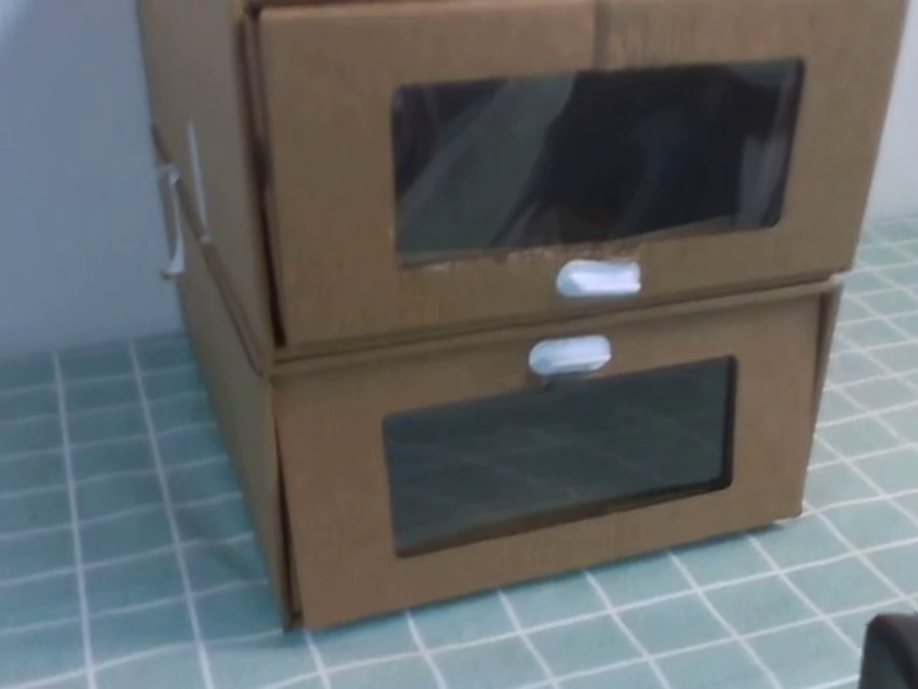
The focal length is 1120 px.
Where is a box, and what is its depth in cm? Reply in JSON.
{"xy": [419, 168], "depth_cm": 41.6}
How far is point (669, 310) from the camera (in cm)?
49.7
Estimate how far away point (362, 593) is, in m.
0.509
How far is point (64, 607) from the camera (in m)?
0.526
